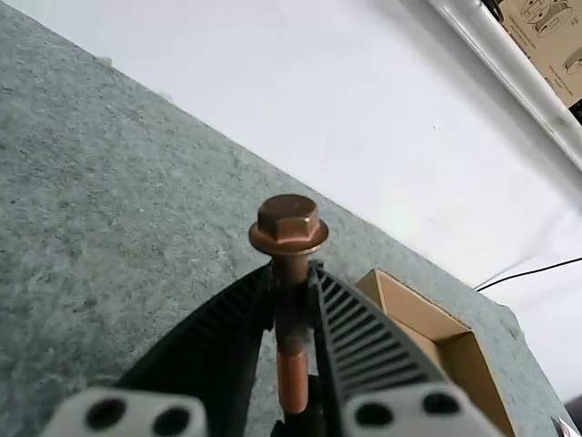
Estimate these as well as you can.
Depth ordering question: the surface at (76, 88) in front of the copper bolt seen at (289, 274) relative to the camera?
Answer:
no
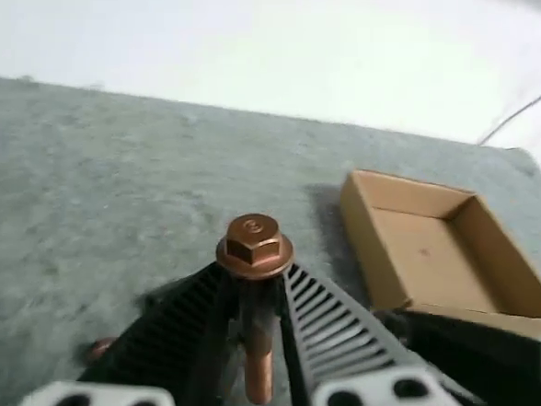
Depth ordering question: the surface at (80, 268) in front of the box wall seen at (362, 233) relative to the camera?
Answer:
yes
